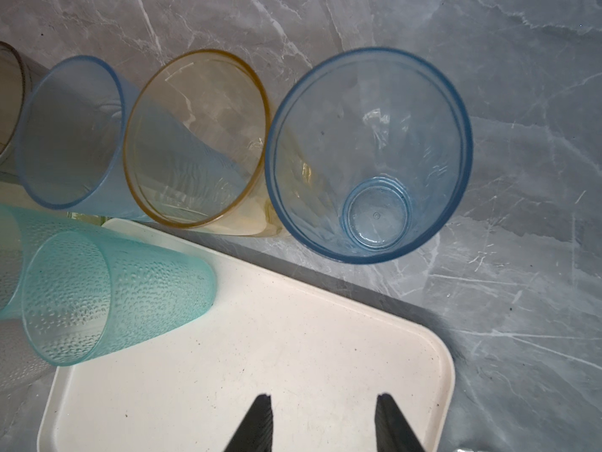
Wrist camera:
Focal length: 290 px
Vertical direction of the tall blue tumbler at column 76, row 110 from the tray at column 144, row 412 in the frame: up
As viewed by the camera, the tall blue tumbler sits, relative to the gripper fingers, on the left.
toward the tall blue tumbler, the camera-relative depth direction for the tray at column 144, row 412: closer
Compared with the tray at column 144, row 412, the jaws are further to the right in the image.
